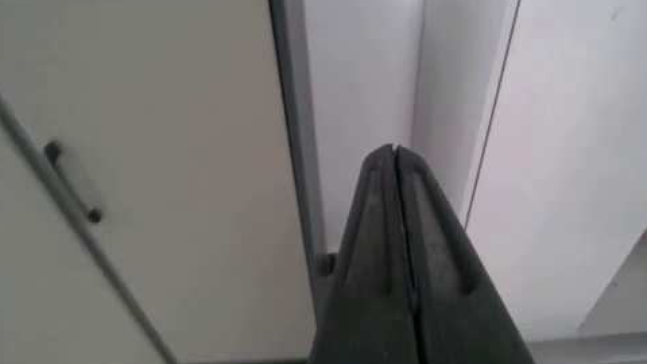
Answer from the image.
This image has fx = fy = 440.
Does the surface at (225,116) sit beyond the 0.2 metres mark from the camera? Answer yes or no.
Yes.
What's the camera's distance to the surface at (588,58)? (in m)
About 0.352 metres.
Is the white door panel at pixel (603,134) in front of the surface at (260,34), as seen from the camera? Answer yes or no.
No.
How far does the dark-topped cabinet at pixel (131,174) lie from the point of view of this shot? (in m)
About 0.431 metres.
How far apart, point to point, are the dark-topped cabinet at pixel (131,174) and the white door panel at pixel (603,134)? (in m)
About 0.457 metres.
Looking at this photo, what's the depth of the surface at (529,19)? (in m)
About 0.329 metres.
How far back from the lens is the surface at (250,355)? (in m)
About 0.688 metres.
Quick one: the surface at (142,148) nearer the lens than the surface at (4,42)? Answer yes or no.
No.
